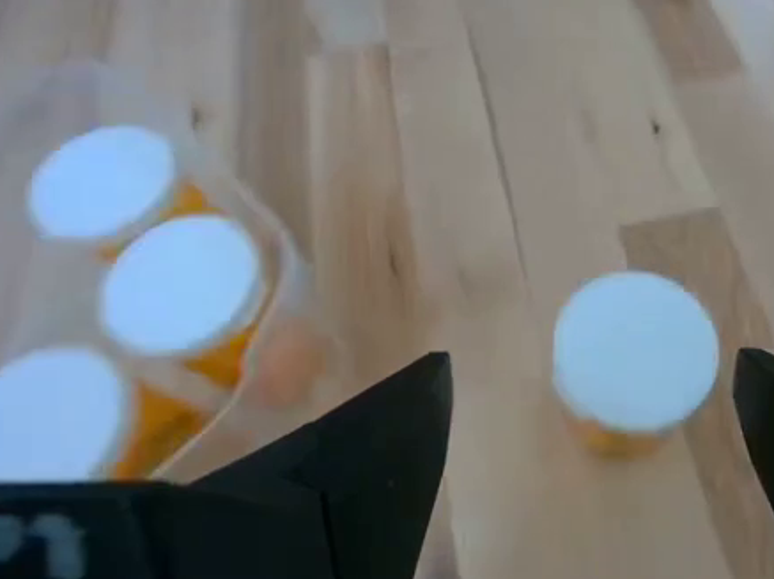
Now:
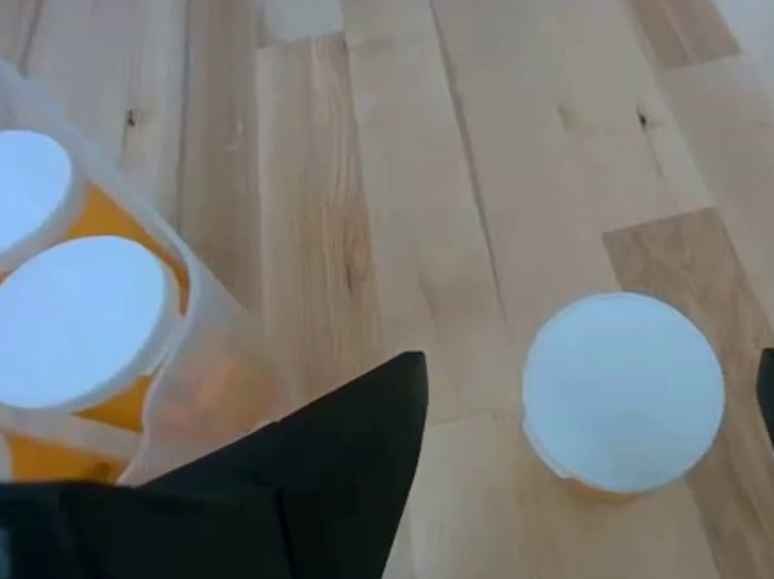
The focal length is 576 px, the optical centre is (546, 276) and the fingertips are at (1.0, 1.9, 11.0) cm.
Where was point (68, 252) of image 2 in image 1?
[173, 231]
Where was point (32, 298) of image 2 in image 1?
[146, 268]
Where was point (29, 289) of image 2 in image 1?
[144, 261]
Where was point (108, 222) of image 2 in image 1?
[203, 206]
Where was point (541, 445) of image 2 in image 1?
[570, 400]
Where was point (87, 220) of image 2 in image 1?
[183, 204]
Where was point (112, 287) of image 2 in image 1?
[211, 262]
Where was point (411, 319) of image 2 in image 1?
[446, 299]
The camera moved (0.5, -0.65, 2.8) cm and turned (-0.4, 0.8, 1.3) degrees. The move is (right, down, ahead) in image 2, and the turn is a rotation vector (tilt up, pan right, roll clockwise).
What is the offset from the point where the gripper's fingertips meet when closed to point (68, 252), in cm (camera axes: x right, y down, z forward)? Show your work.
Same point in image 1: (173, 231)
Lens distortion: small
Without the rotation = (173, 231) rotated by (0.4, -0.8, -1.3) degrees = (160, 235)
Shift in x = 160 - 68 = 92 px
Pixels from centre = 160 - 546 = -386 px
Depth = (focal length * move right - pixels from centre * move ahead) / shift = (576 * 0.5 - (-386) * 2.8) / 92 = (288 - (-1080.8)) / 92 = 1368.8 / 92 = 14.9 cm
Right of the camera ~ -12.6 cm
Down from the camera ~ -0.6 cm
Offset = (right, down, depth) - fingertips = (-12.6, -0.6, 14.9) - (1.0, 1.9, 11.0) = (-13.6, -2.5, 3.9) cm
If I closed now, would that point be between the fingertips? no
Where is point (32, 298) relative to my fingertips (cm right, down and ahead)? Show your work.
Same point in image 1: (146, 268)
Lens distortion: small
Without the rotation = (146, 268) rotated by (0.4, -0.8, -1.3) degrees = (134, 273)
Shift in x = 134 - 32 = 102 px
Pixels from centre = 134 - 546 = -412 px
Depth = (focal length * move right - pixels from centre * move ahead) / shift = (576 * 0.5 - (-412) * 2.8) / 102 = (288 - (-1153.6)) / 102 = 1441.6 / 102 = 14.1 cm
Right of the camera ~ -12.8 cm
Down from the camera ~ 0.6 cm
Offset = (right, down, depth) - fingertips = (-12.8, 0.6, 14.1) - (1.0, 1.9, 11.0) = (-13.8, -1.3, 3.1) cm
If I closed now, would that point be between the fingertips? no
